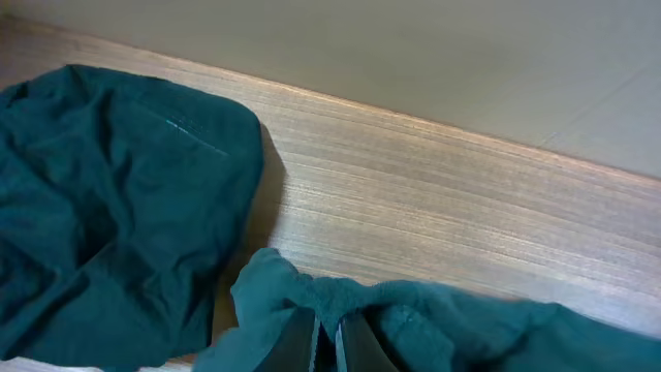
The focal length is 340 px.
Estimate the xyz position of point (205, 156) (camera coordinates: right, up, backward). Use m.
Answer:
(-0.133, 0.032, -0.353)

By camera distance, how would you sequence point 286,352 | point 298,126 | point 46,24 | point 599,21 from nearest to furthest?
point 286,352, point 599,21, point 298,126, point 46,24

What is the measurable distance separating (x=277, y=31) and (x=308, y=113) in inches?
4.49

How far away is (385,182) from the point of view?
0.436m

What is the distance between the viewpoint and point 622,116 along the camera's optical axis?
38.0 centimetres

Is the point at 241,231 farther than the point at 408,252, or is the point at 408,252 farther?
the point at 408,252

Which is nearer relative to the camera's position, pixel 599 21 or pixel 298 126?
pixel 599 21

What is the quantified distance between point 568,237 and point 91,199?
535 millimetres

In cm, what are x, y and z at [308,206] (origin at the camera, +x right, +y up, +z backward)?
(-2.8, -2.4, -41.7)

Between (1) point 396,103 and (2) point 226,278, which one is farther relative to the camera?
(1) point 396,103

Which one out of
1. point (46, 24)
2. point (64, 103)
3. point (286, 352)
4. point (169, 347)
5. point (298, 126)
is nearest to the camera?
point (286, 352)

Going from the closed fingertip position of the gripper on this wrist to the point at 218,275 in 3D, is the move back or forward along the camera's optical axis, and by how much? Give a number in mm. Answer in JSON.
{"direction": "forward", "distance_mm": 219}

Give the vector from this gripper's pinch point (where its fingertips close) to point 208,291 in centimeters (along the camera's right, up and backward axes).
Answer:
(-11.0, -6.1, -20.6)

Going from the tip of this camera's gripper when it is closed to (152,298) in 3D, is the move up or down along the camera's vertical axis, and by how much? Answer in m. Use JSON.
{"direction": "down", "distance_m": 0.060}

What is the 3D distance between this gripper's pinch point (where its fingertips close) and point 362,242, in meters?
0.311

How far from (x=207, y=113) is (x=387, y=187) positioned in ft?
0.784

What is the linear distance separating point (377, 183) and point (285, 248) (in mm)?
143

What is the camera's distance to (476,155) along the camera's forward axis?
0.460m

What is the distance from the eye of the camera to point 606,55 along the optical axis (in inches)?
12.53

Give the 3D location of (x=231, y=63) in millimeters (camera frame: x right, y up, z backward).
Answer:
(-143, 178, -482)

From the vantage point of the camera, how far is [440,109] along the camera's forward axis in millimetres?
451

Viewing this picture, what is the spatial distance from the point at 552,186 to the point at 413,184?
19.1cm

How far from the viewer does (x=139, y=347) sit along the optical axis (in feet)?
0.875

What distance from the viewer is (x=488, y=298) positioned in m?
0.381

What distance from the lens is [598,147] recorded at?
0.436 m

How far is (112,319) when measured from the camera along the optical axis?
0.269 m

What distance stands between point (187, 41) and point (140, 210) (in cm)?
27.0
